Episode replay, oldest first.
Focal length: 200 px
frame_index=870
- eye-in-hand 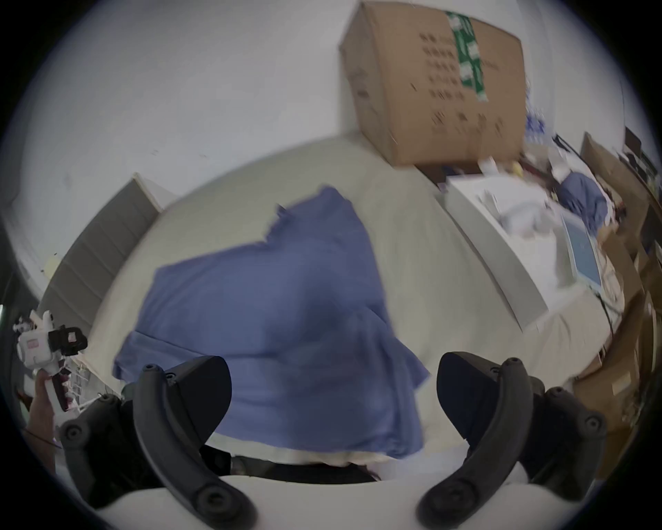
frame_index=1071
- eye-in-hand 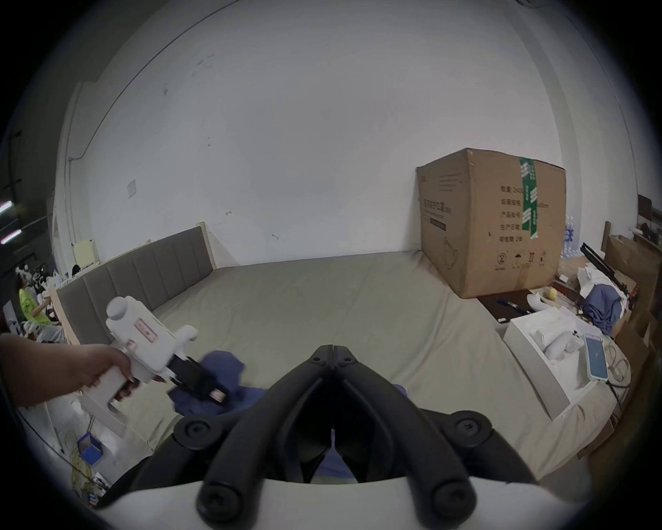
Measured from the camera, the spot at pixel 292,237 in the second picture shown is one thousand two hundred forty-one millimetres away.
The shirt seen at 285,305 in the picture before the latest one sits two hundred seventy-seven millimetres from the camera.
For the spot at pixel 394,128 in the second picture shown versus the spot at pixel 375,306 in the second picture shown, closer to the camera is the spot at pixel 375,306 in the second picture shown.
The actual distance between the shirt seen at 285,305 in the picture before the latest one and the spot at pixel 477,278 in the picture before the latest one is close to two hundred ninety-one millimetres.
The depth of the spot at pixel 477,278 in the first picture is two hundred forty-one millimetres.
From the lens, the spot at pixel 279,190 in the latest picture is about one thousand one hundred forty-two millimetres away.
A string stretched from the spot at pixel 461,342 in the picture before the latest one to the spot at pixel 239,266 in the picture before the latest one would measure three hundred ninety-three millimetres.
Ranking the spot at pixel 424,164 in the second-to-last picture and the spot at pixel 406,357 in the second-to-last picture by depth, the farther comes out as the spot at pixel 424,164 in the second-to-last picture.
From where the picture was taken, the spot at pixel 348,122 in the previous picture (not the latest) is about eight hundred seventy-five millimetres away.
